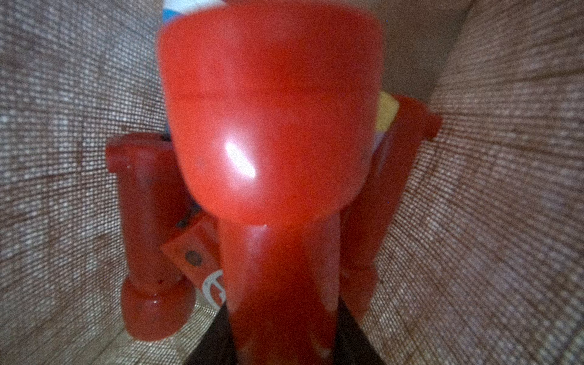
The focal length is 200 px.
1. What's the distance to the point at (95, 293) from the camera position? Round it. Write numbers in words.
eleven centimetres
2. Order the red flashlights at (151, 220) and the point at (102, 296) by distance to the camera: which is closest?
the red flashlights at (151, 220)
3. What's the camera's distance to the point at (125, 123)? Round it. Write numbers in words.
eleven centimetres
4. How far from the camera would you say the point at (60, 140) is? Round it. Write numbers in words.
nine centimetres
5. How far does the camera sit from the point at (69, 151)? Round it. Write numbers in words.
nine centimetres
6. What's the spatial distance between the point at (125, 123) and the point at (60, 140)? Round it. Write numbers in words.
three centimetres
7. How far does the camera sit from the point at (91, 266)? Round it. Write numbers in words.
eleven centimetres
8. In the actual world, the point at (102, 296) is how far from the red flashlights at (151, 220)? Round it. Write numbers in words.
seven centimetres
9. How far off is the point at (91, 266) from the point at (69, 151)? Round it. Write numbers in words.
six centimetres
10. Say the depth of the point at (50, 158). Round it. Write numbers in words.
nine centimetres
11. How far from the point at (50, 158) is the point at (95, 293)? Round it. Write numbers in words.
seven centimetres
